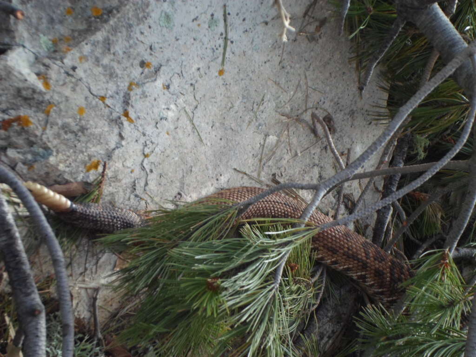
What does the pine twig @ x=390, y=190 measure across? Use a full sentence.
The estimated width of the pine twig @ x=390, y=190 is 11 mm.
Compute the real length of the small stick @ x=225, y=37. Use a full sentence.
The real-world length of the small stick @ x=225, y=37 comes to approximately 54 mm.
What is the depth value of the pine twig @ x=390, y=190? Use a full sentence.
The estimated depth of the pine twig @ x=390, y=190 from the camera is 628 mm.
